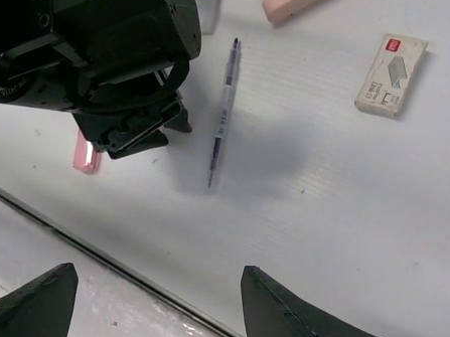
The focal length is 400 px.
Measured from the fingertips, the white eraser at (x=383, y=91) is 248 millimeters away.
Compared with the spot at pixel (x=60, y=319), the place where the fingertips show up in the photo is higher.
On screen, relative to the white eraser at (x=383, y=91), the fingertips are lower.
